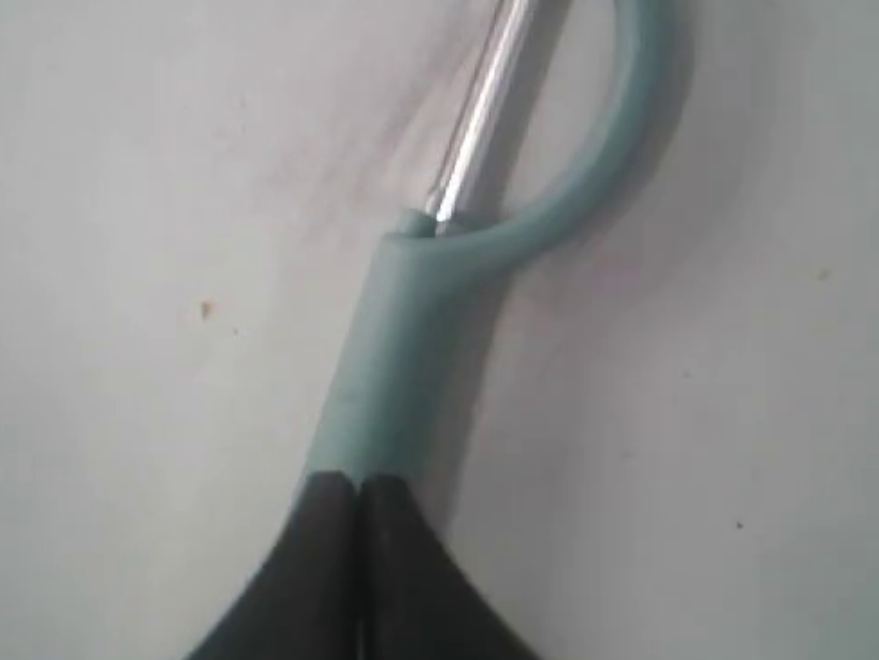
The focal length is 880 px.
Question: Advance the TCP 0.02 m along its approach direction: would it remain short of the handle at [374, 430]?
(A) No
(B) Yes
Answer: (B)

